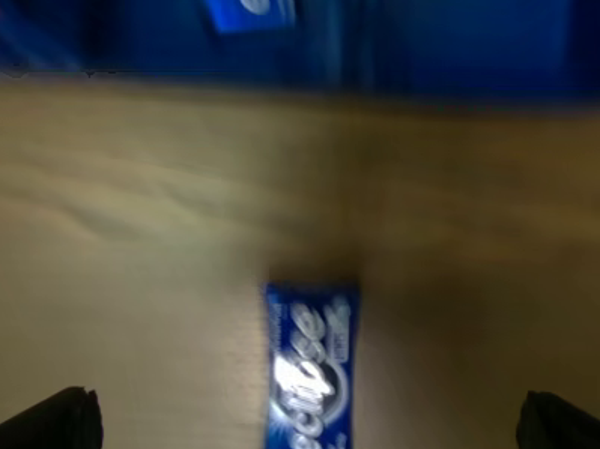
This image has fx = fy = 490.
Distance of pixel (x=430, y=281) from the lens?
7.8 in.
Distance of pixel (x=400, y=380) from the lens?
7.9 in.
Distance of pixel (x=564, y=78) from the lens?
7.2 in.
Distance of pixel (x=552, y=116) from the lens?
7.7 in.
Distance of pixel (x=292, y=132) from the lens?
7.7 in.
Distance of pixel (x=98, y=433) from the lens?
3.9 in.
